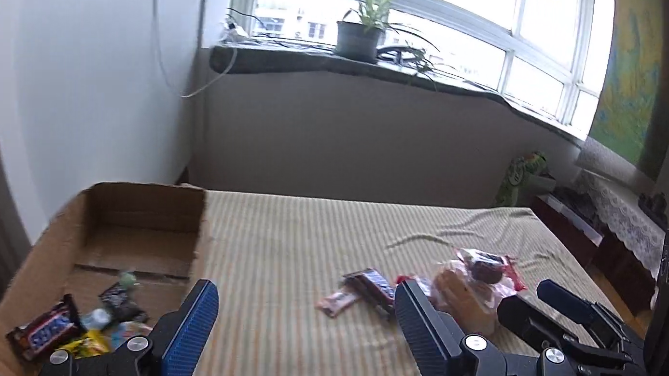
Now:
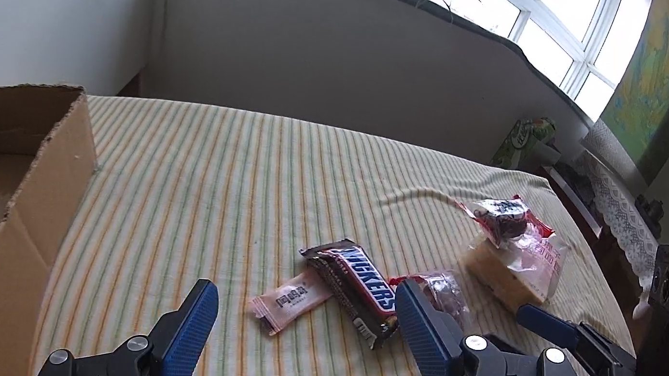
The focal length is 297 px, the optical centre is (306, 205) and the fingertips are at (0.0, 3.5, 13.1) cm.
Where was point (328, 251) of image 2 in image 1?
[358, 273]
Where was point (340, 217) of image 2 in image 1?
[363, 257]
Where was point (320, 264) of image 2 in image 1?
[354, 280]
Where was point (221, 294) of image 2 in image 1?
[302, 299]
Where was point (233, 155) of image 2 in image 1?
[294, 226]
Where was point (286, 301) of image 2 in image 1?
[337, 299]
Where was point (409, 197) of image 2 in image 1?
[407, 241]
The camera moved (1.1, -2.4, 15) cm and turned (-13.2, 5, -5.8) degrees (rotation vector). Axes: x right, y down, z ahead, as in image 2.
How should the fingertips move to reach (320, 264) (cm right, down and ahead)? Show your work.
Match in image 1: (354, 280)
Lens distortion: small
With the camera's turn undone = (354, 280) rotated by (13.2, -5, 5.8) degrees = (322, 213)
Shift in y = 213 - 264 = -51 px
Pixels from centre = 213 - 205 = 8 px
Depth = (focal length * move down - pixels from centre * move ahead) / shift = (297 * (-2.4) - 8 * 15) / (-51) = (-712.8 - 120) / (-51) = -832.8 / (-51) = 16.3 cm
Right of the camera = (x - centre x) * depth / focal length = (320 - 306) * 16.3 / 297 = 0.8 cm
Down from the camera = (y - centre y) * depth / focal length = (264 - 205) * 16.3 / 297 = 3.2 cm
Offset = (right, down, depth) - fingertips = (0.8, 3.2, 16.3) - (0.0, 3.5, 13.1) = (0.8, -0.3, 3.2) cm
Would the fingertips close on that exact spot? no
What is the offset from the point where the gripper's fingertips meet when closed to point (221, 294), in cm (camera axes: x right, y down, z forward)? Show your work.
Match in image 1: (302, 299)
Lens distortion: small
With the camera's turn undone = (302, 299) rotated by (13.2, -5, 5.8) degrees = (271, 226)
Shift in y = 226 - 294 = -68 px
Pixels from centre = 226 - 205 = 21 px
Depth = (focal length * move down - pixels from centre * move ahead) / shift = (297 * (-2.4) - 21 * 15) / (-68) = (-712.8 - 315) / (-68) = -1027.8 / (-68) = 15.1 cm
Right of the camera: about -4.6 cm
Down from the camera: about 4.8 cm
Offset = (right, down, depth) - fingertips = (-4.6, 4.8, 15.1) - (0.0, 3.5, 13.1) = (-4.6, 1.3, 2.0) cm
Would the fingertips close on that exact spot? no
